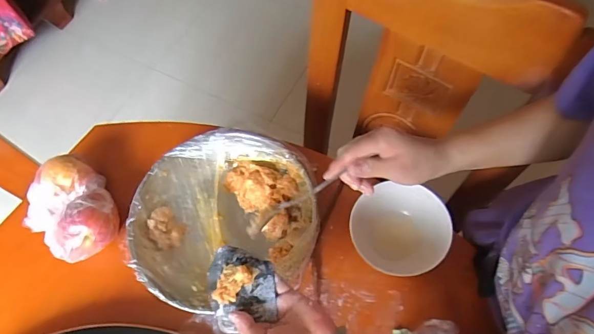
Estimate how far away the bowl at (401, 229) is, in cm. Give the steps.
Edges: (349, 230), (453, 230)
True span: about 14.9 cm
Span in pixels = 453 - 349 = 104 px
Focal length: about 380 px
Depth = focal length * true span / span in pixels = 380 * 14.9 / 104 = 54.4 cm
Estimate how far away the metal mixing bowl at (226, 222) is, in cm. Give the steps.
Edges: (125, 222), (319, 222)
True span: about 28.9 cm
Span in pixels = 319 - 125 = 194 px
Depth = focal length * true span / span in pixels = 380 * 28.9 / 194 = 56.6 cm
